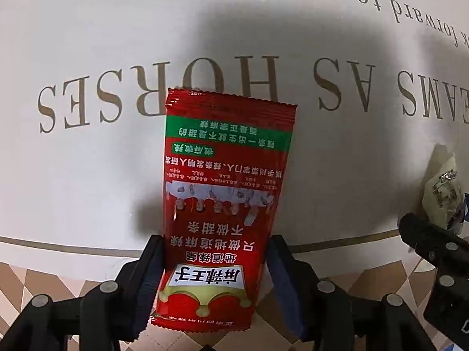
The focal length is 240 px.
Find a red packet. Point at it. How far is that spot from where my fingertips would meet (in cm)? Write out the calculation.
Where the fingertips would meet: pixel (210, 238), depth ≈ 13.1 cm
Red packet: pixel (223, 216), depth ≈ 11.1 cm
Forward = object depth − fingertip depth = 11.1 − 13.1 = -2.0 cm
Right of the fingertips ≈ 0.6 cm
Down from the fingertips ≈ -1.6 cm
Total distance = √(forward² + right² + down²) = √((-2.0)² + 0.6² + (-1.6)²) = 2.6 cm
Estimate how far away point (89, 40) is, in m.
0.117
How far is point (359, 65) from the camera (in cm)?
11.2
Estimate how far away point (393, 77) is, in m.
0.112
